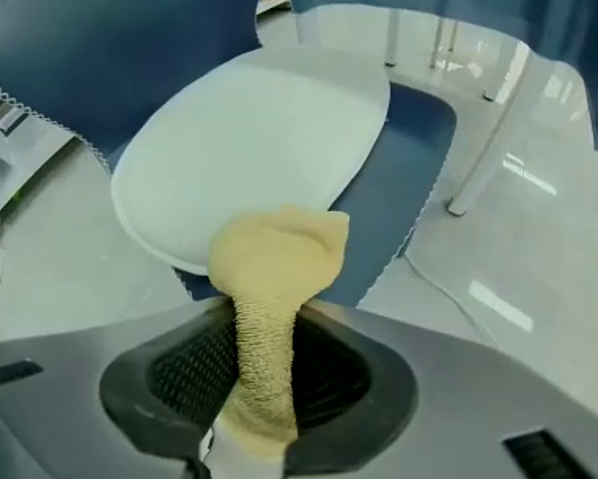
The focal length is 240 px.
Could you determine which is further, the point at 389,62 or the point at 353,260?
the point at 389,62

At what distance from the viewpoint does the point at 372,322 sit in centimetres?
8.9

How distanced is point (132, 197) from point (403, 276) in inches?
23.80

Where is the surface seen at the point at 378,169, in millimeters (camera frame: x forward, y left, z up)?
(222, -79, 65)

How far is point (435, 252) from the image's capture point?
62.0 centimetres

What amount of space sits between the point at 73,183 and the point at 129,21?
1125 mm

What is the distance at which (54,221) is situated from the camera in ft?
2.56

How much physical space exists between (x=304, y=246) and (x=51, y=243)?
1.25m

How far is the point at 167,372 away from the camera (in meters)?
0.06

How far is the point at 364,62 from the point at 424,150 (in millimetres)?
165

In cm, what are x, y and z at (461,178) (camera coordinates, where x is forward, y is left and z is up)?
(69.7, -53.6, 16.9)

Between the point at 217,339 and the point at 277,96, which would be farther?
the point at 277,96

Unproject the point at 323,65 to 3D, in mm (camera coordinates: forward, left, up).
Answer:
(282, -43, 244)

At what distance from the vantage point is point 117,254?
72.4 cm

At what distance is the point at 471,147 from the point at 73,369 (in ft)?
3.43

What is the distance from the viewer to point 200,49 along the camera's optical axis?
281 mm

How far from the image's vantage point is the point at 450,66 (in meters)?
0.94

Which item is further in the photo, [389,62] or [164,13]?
[389,62]

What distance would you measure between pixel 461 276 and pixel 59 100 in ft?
2.91

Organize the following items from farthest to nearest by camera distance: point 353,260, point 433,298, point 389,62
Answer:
point 389,62, point 433,298, point 353,260

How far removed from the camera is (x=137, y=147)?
0.26 meters

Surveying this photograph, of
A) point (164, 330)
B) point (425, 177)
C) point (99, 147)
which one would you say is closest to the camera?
point (164, 330)

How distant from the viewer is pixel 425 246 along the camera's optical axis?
2.059 feet
